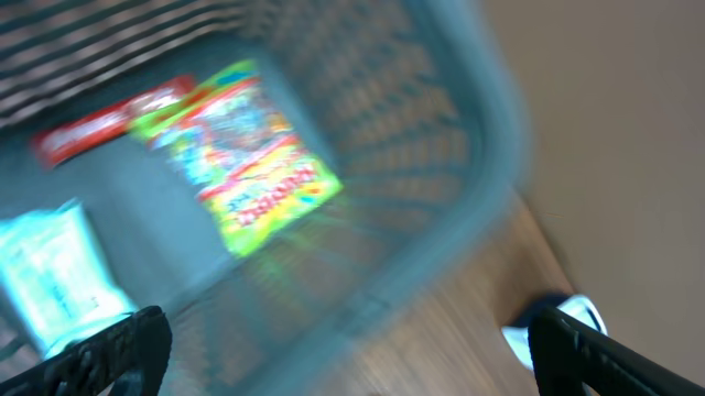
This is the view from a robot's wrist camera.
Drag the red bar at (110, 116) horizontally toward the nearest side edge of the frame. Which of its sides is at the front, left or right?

left

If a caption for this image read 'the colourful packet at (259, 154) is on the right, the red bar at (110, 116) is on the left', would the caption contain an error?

no

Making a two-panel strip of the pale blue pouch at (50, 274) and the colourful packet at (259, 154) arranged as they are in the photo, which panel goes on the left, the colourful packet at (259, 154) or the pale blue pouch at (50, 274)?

the pale blue pouch

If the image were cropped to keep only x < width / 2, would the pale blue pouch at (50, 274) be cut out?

no

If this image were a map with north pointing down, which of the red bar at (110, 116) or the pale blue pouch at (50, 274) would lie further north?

the pale blue pouch

